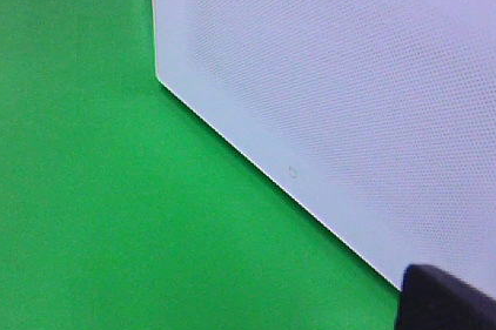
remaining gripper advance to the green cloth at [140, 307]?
Around 243 millimeters forward.
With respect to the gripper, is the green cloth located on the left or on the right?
The green cloth? left.
